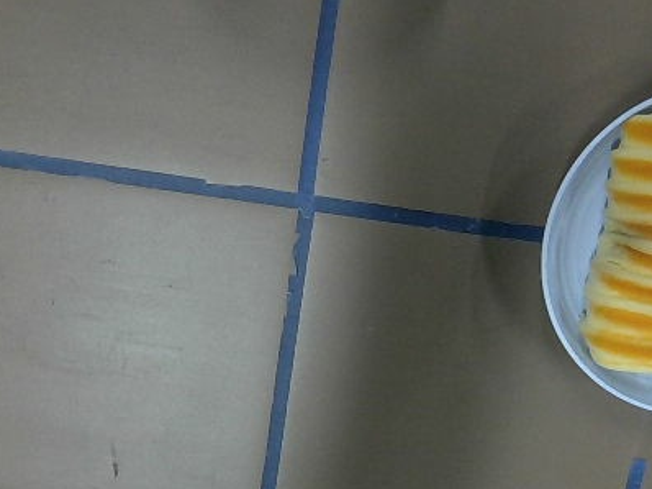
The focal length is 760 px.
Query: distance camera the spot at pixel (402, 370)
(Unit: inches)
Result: About 19.0in.
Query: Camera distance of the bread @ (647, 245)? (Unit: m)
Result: About 0.420m.
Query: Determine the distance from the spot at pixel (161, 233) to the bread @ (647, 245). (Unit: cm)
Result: About 28.5cm.
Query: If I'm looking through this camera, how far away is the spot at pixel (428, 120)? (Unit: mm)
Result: About 459mm.
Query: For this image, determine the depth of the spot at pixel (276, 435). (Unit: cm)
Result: About 49.1cm.
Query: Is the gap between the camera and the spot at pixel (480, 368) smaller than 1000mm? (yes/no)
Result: Yes.
